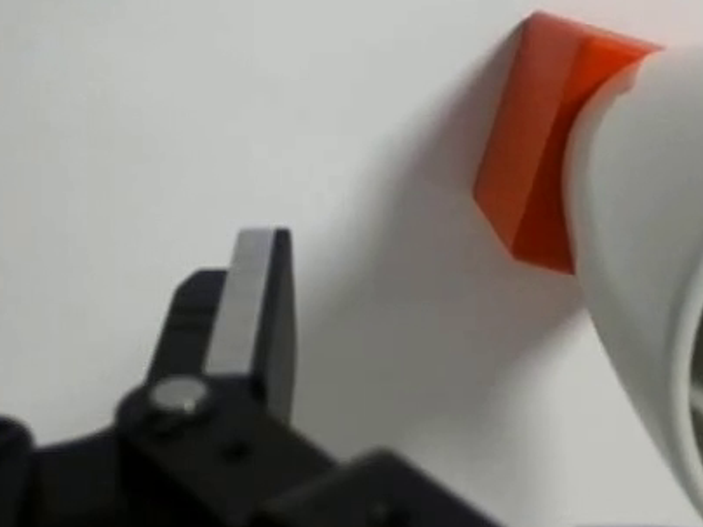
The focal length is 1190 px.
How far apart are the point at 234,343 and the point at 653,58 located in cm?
13.6

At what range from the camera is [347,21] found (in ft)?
0.920

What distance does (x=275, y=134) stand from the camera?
28.8 centimetres

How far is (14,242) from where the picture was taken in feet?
0.960

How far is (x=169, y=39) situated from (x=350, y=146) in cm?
5.1

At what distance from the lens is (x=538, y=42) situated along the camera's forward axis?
26.9cm

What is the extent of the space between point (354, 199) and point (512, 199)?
5.0cm

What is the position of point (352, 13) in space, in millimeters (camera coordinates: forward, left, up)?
(280, 0, 60)

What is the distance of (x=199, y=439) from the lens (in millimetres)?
111

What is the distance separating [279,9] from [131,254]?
0.232ft

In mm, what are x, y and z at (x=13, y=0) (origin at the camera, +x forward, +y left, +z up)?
(273, 79, 61)

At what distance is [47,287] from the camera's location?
0.297 meters

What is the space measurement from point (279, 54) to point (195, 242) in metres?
0.051

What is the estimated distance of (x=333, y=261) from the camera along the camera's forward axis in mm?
300

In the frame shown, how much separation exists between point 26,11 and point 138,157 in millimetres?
43

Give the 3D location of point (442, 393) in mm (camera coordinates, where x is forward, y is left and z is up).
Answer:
(315, -24, -33)

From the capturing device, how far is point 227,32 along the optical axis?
0.279 metres

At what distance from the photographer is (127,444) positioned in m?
0.114
